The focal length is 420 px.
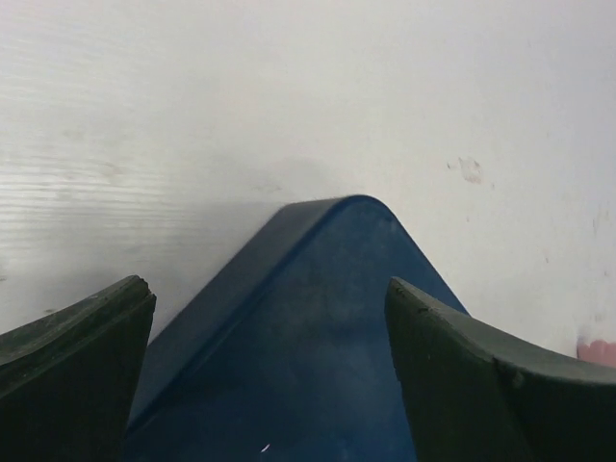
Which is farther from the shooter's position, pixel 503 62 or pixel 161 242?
pixel 503 62

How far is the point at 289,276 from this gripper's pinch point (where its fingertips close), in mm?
30

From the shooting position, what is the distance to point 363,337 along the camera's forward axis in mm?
196

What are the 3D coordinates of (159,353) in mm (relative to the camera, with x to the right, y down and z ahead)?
(-69, 57, 188)

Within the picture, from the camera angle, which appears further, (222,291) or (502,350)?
(222,291)

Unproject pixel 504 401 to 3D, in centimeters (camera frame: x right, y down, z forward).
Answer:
(3.3, 2.9, 7.1)

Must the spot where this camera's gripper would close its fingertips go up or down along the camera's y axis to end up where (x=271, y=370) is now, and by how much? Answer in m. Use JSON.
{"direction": "down", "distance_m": 0.040}

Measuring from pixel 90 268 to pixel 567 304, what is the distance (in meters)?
0.392

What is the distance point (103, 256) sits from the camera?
19.8 centimetres

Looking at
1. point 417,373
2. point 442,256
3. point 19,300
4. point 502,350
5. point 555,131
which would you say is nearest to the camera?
point 502,350

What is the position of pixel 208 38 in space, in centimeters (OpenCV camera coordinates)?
(-5.5, -10.5, 22.5)

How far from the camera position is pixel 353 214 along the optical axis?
0.634ft

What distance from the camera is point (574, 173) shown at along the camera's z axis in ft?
1.288

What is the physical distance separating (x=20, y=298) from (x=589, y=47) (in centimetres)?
49.5

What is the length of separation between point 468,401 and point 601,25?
0.470m

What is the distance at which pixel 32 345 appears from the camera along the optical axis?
0.081 metres

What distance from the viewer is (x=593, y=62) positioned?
40.8 centimetres

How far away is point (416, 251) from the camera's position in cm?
21.2

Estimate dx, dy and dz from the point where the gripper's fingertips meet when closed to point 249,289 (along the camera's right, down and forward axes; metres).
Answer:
(-0.009, 0.006, 0.027)

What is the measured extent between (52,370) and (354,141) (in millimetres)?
225

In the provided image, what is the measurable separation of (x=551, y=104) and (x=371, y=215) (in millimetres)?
273

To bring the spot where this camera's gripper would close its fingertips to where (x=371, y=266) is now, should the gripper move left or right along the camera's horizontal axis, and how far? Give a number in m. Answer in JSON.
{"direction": "right", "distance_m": 0.045}

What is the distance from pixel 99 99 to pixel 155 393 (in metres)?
0.141

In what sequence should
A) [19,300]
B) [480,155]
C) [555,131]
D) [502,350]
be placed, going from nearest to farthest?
[502,350] → [19,300] → [480,155] → [555,131]

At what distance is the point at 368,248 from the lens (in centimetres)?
19.7

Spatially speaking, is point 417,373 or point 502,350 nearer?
point 502,350

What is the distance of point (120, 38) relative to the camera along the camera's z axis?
7.97 inches
